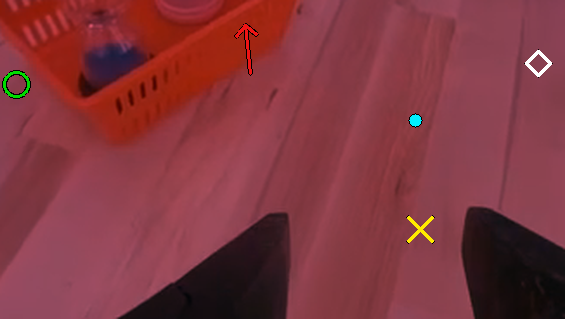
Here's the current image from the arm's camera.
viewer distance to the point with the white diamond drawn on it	0.347 m
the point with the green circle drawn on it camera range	0.332 m
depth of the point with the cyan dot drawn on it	0.322 m
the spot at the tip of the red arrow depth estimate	0.301 m
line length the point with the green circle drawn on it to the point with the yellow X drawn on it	0.241 m
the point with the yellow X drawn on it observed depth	0.284 m
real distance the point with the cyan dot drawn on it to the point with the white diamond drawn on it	0.099 m
